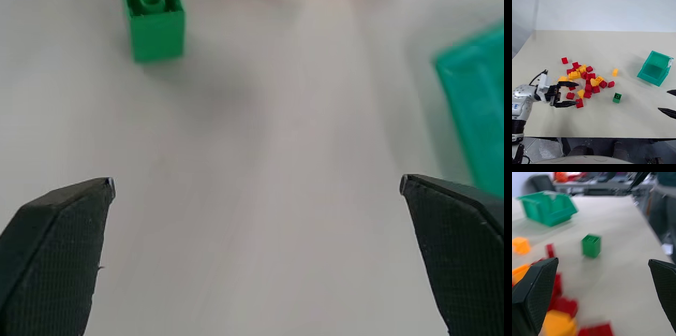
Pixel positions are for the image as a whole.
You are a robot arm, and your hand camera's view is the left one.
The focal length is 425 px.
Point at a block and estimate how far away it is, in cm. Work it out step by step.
Location: (151, 15)
Opposite edges: (128, 22), (184, 13)
Apparent span = √((184 − 128)² + (22 − 13)²) = 57 px
Real span ≈ 3.1 cm
Distance from the camera = focal length × real span / apparent span = 425 × 3.1 / 57 = 23.1 cm
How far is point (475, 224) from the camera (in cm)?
7.3
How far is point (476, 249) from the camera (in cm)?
7.3
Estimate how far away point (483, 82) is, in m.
0.252
